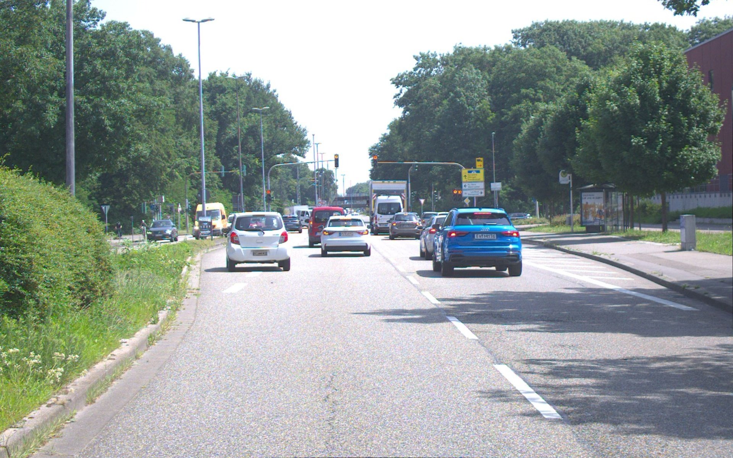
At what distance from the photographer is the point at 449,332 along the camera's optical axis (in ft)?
53.5

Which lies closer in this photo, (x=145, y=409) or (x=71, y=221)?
(x=145, y=409)

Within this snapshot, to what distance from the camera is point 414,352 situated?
14.0 m

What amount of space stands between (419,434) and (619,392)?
2.75m

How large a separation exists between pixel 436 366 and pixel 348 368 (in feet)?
2.85

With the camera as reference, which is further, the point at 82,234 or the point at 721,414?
the point at 82,234

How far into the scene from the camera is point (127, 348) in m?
12.8

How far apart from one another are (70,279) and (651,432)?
5.95m

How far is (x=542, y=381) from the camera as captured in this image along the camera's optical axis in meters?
11.6

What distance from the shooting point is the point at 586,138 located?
68.9 m

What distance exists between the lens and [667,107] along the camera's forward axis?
53507 millimetres

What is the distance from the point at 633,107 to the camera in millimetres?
53693

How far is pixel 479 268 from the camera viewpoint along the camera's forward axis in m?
29.6

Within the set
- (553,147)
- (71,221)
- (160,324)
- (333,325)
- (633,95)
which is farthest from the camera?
(553,147)

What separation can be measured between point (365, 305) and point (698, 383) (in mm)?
9381

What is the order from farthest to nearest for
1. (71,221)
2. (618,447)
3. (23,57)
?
(23,57), (71,221), (618,447)

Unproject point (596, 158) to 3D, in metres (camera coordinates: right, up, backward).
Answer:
(11.35, 3.17, -63.85)

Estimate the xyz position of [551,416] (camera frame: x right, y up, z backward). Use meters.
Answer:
(1.37, -1.40, -9.58)

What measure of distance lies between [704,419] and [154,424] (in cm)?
400

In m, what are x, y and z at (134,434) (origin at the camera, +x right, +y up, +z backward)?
(-1.53, -1.39, -8.70)

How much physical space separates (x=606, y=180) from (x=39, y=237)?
175 ft

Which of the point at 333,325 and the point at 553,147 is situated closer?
the point at 333,325

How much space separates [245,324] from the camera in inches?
672
